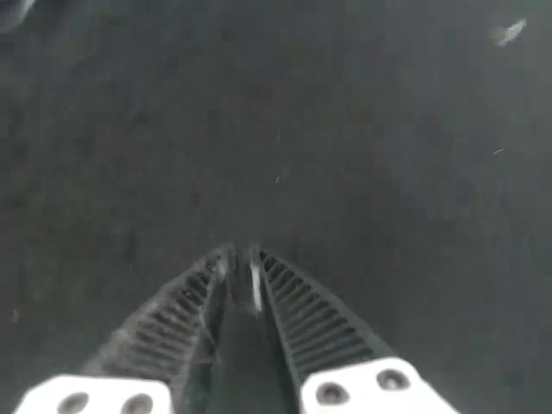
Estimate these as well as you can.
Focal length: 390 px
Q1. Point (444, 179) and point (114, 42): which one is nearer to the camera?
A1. point (114, 42)

